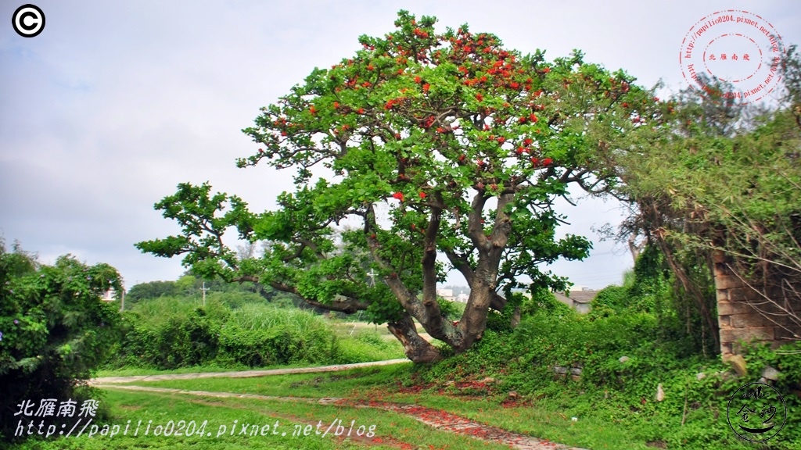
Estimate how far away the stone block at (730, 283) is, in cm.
765.6
